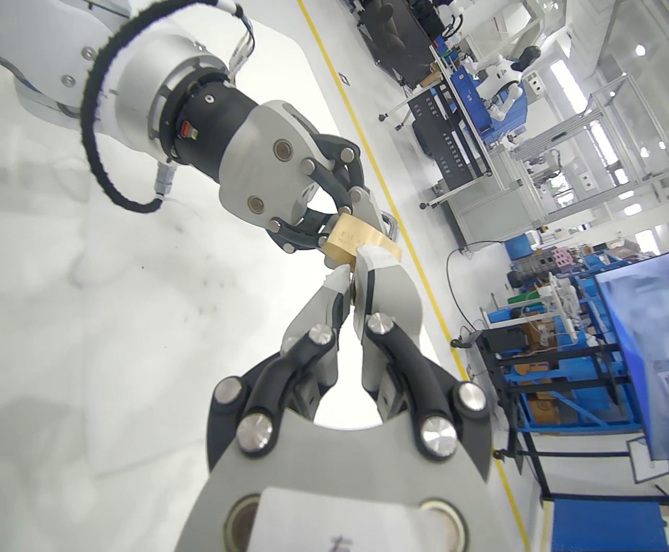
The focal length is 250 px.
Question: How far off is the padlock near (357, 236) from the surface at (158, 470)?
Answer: Around 0.26 m.

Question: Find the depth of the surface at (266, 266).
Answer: 0.34 m.

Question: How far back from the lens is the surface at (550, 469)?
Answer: About 2.33 m.

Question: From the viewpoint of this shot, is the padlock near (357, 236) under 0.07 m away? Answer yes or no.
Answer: no

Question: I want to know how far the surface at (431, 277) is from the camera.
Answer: That's 2.34 m.

